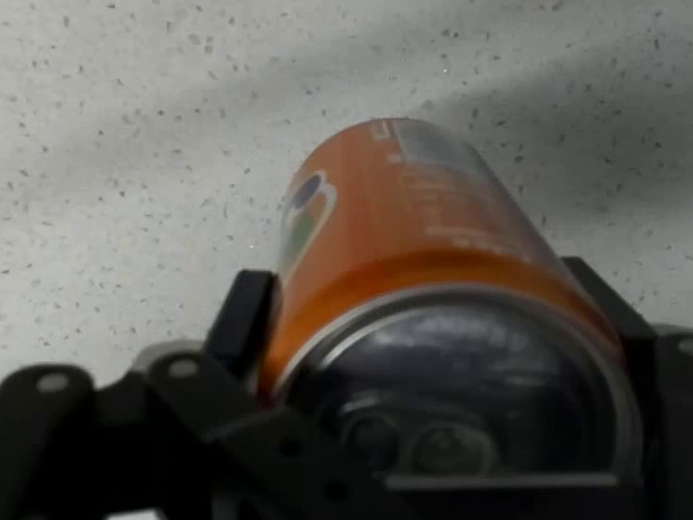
Query: What is the depth value of point <474, 380>?
Result: 0.122 meters
Query: How far does the camera sit from the can at <415, 211>?
Result: 0.136 meters
Query: point <95, 253> vs point <454, 443>, which is further away
Result: point <95, 253>
Query: Of point <628, 170> and point <439, 253>, which lies nearer to the camera?
Result: point <439, 253>
Query: Give an estimate of the distance between point <230, 300> and the can at <415, 211>.
Result: 0.038 meters
